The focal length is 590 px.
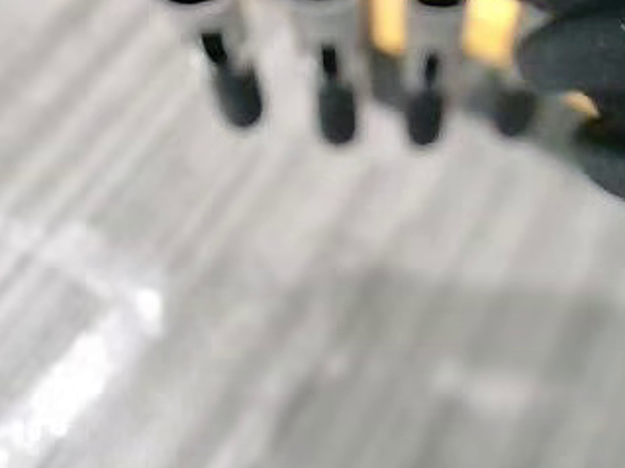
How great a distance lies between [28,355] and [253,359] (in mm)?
208

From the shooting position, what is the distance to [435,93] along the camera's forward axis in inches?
5.99

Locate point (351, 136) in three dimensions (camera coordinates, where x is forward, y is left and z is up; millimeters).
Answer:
(179, -12, 29)

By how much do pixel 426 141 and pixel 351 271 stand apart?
404mm

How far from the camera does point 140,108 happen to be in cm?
67.1

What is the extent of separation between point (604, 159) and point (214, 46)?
0.105 metres

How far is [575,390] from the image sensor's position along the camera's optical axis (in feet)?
1.657

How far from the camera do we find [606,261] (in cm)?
54.6

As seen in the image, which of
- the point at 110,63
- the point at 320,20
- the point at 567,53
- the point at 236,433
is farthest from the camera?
the point at 110,63

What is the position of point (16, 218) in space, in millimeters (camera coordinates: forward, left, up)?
(628, 297, 15)

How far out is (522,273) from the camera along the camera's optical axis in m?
0.550

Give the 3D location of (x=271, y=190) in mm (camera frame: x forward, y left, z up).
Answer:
(611, 40, 44)

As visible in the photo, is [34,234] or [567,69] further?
[34,234]

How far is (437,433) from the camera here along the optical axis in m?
0.503

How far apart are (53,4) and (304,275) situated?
47.3 centimetres

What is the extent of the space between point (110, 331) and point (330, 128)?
453mm

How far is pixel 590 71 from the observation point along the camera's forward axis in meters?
0.067

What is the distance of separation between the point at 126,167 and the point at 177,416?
0.266m

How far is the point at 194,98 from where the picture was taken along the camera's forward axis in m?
0.668

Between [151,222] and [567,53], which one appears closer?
[567,53]

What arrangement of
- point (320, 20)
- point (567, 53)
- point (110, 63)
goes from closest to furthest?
point (567, 53), point (320, 20), point (110, 63)

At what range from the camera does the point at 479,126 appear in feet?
2.015

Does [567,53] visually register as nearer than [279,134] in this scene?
Yes
